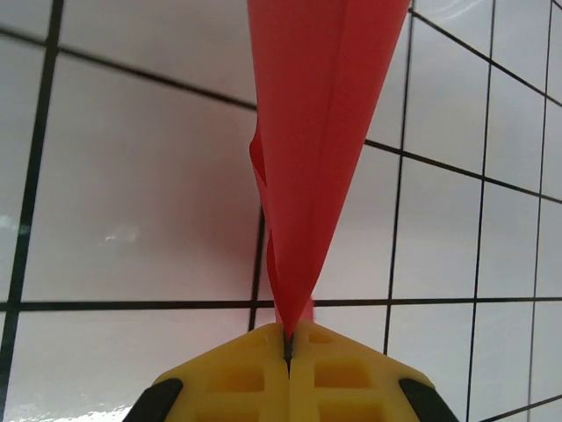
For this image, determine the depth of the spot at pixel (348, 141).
roughly 7cm

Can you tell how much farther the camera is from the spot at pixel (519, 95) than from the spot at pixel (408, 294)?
roughly 8cm

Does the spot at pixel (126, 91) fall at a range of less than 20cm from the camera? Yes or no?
yes

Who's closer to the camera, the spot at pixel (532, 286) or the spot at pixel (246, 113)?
the spot at pixel (246, 113)

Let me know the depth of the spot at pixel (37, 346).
roughly 13cm

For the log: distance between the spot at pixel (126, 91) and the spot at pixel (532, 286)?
roughly 38cm

